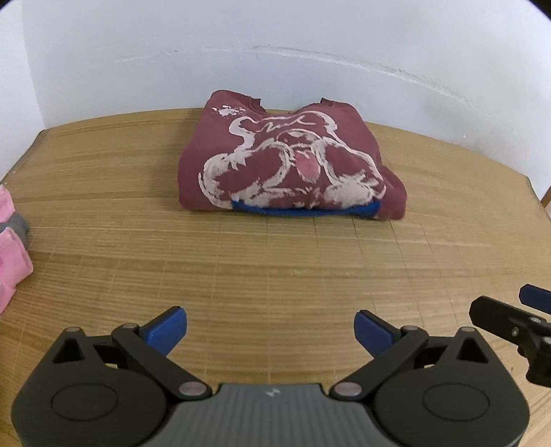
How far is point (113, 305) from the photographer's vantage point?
0.241 m

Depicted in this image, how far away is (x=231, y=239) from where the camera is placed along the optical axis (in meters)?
0.324

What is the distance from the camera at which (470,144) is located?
64.5cm

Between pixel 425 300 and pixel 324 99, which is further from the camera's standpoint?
pixel 324 99

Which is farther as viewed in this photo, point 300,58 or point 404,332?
point 300,58

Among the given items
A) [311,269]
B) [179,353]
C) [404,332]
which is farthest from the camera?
[311,269]

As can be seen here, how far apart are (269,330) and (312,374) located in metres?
0.060

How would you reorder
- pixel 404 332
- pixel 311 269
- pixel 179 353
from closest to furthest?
pixel 404 332
pixel 179 353
pixel 311 269

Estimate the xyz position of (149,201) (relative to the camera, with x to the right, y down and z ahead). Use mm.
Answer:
(-185, -35, 360)

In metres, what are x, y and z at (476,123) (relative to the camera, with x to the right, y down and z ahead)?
(0.603, -0.319, 0.592)

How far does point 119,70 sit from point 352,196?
23.85 inches

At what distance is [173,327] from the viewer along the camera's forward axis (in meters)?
0.111

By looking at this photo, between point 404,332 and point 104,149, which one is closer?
point 404,332

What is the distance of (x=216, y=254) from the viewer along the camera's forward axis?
30.6 centimetres

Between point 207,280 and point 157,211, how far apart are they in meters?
0.139

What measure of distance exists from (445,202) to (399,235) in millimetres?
164

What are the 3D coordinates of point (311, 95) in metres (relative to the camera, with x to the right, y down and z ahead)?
(0.085, -0.305, 0.577)

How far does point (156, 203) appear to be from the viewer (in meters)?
0.359

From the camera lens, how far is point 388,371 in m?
0.062

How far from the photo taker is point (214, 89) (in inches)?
21.91

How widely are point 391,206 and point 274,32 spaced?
1.429 ft

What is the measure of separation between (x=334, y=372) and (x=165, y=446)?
21.8cm

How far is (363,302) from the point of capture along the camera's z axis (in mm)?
272
